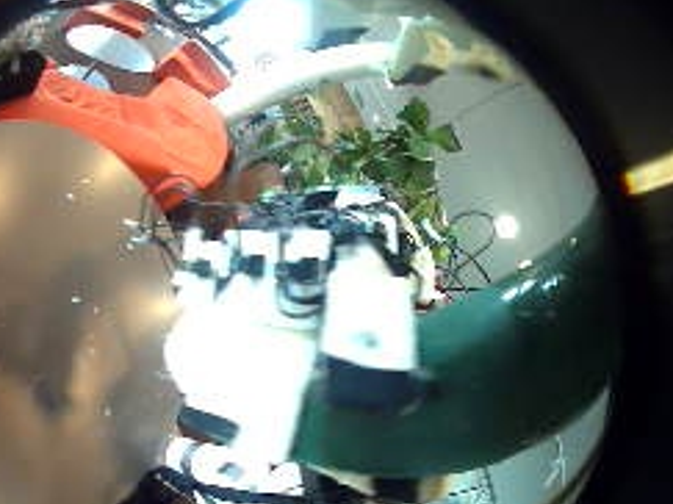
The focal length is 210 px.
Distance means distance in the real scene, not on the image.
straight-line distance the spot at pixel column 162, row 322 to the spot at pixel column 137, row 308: 0.077 m
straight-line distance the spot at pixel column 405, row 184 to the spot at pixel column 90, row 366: 1.948 m
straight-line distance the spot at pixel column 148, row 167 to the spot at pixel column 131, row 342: 0.752 m
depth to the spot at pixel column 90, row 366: 0.147 m
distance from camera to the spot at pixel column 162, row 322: 0.359 m
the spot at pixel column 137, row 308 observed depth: 0.305 m
